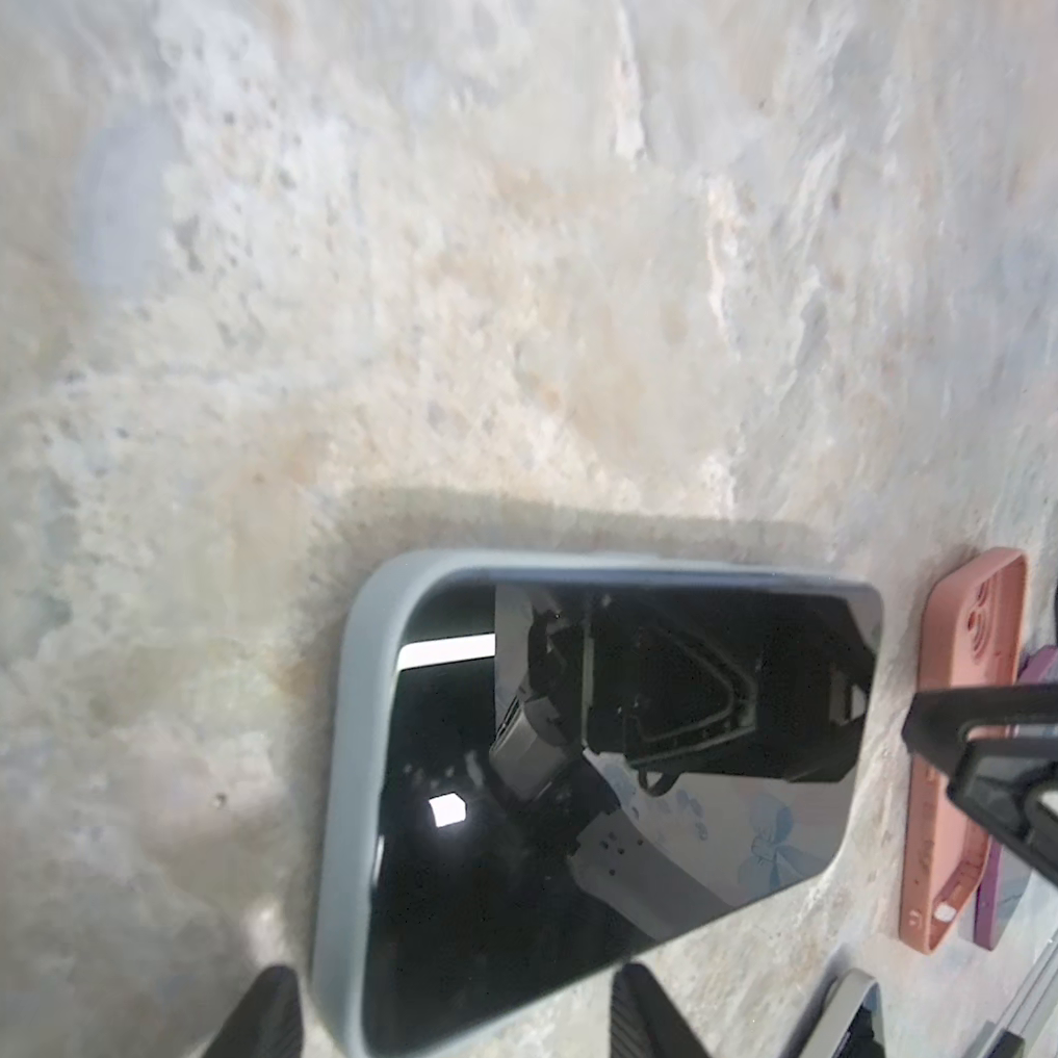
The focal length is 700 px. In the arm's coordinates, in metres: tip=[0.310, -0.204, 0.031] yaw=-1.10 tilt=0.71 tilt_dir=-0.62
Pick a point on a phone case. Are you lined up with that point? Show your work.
Phone case: pixel (343, 783)
Where the gripper would land if lowered vertically: (411, 968)
Offset right in the picture ≈ -0.007 m
Offset up in the picture ≈ 0.026 m
Picture right, in the arm's axes = (cos(yaw), sin(yaw)) = (cos(-1.10), sin(-1.10)) = (0.454, -0.891)
Picture up, in the arm's axes = (-sin(yaw), cos(yaw)) = (0.891, 0.454)
Move = offset right * picture right + offset up * picture up = -0.007 * (0.454, -0.891) + 0.026 * (0.891, 0.454) = (0.020, 0.018) m
Goal = tip + move = (0.310, -0.204) + (0.020, 0.018) = (0.330, -0.186) m
Length of the move = sqrt(0.020^2 + 0.018^2) = 0.027 m
Lined up (within 0.02 m)? 0.027 >= 0.02, so no
